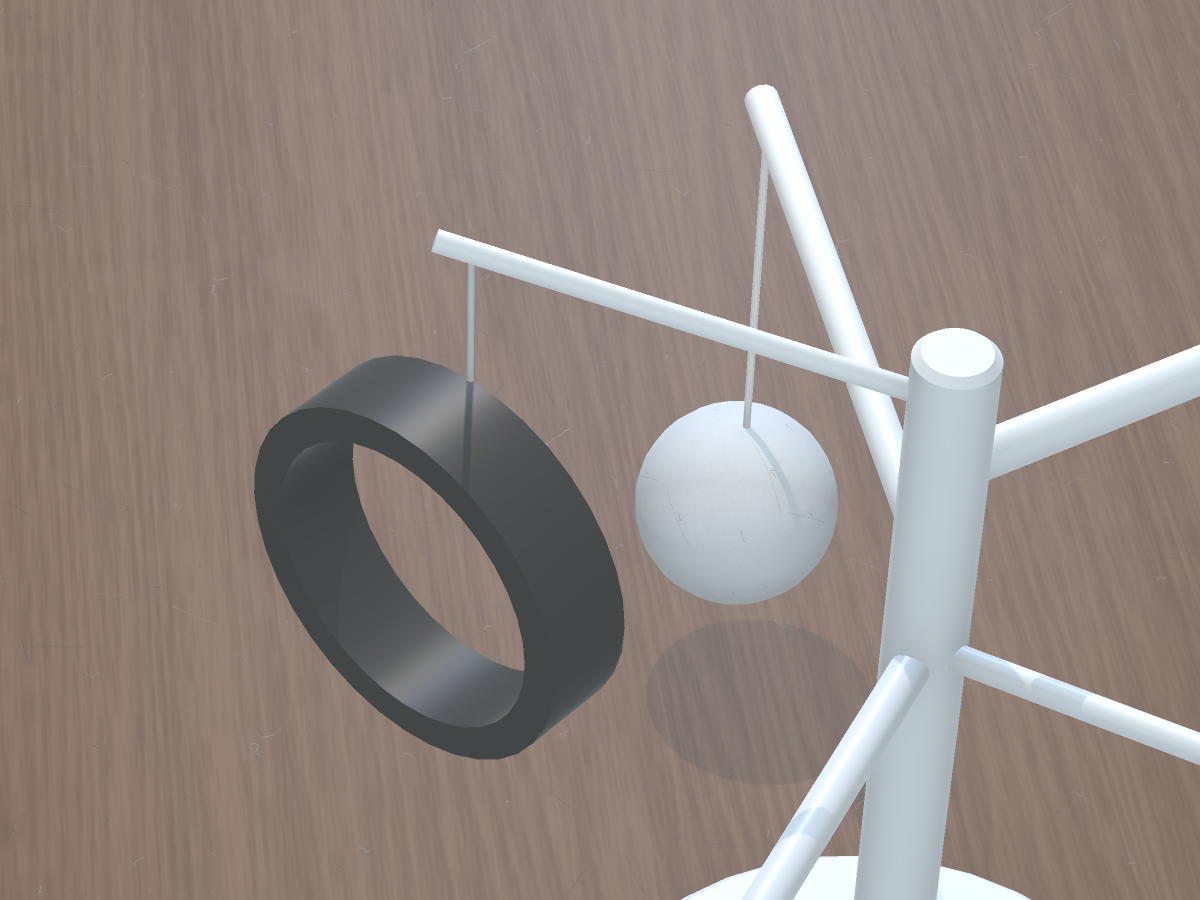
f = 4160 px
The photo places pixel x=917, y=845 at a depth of 1.002 m.
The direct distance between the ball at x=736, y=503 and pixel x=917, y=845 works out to 0.158 m.
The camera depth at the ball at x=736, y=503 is 1.132 m.
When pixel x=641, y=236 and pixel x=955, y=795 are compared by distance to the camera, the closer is pixel x=955, y=795.
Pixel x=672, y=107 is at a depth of 1.397 m.
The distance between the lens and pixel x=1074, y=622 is 1.221 m.
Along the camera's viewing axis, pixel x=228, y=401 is 1.282 m out.
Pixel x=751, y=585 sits 1.144 m from the camera.
